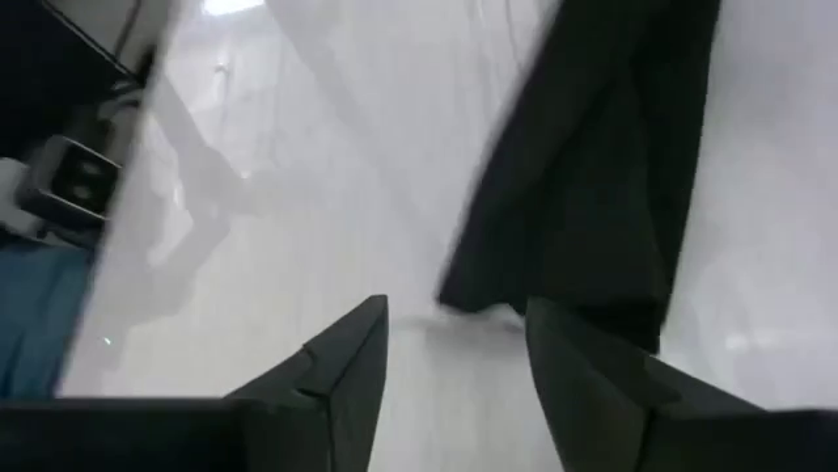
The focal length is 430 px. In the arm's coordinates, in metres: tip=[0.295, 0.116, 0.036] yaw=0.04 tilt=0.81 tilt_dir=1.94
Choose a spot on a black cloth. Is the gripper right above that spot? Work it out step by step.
Black cloth: pixel (571, 236)
Going straight down, the gripper lands at: (498, 346)
Gap right in the image ≈ 0.034 m
Gap up in the image ≈ 0.043 m
Image right, in the arm's axes = (cos(yaw), sin(yaw)) = (cos(0.04), sin(0.04)) = (0.999, 0.040)
Image up, in the arm's axes = (-sin(yaw), cos(yaw)) = (-0.040, 0.999)
Move = gap right × image right + gap up × image up = 0.034 × (0.999, 0.040) + 0.043 × (-0.040, 0.999) = (0.032, 0.044) m
Target = tip + move = (0.295, 0.116) + (0.032, 0.044) = (0.327, 0.160) m
Length of the move = √(0.032² + 0.044²) = 0.054 m
Lined up (within 0.02 m)? 0.054 ≥ 0.02, so no
